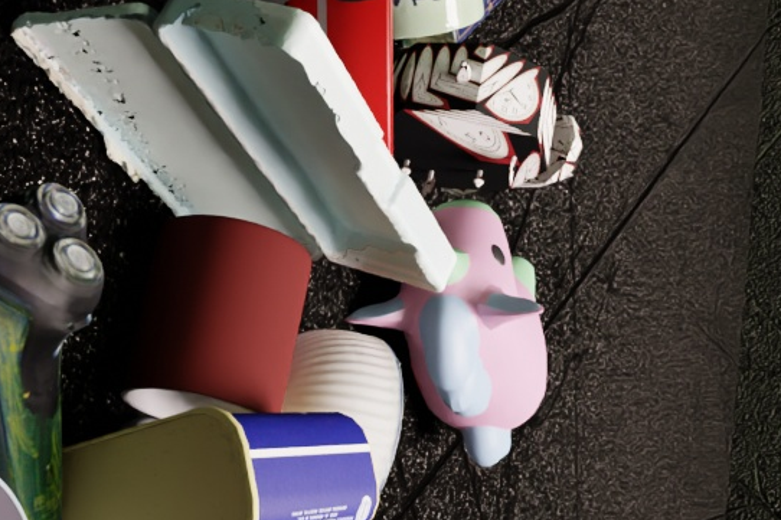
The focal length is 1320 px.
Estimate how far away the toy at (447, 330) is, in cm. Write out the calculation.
Edges: (364, 306), (501, 459)
Real size ~ 13.9 cm
Apparent size = sqrt((501 - 364)**2 + (459 - 306)**2) = 205 px
Depth = focal length * real size / apparent size = 1320 * 13.9 / 205 = 89.5 cm
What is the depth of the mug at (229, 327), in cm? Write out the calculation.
Edges: (200, 215), (155, 414)
Real size ~ 9.6 cm
Apparent size = sqrt((200 - 155)**2 + (414 - 215)**2) = 204 px
Depth = focal length * real size / apparent size = 1320 * 9.6 / 204 = 62.1 cm
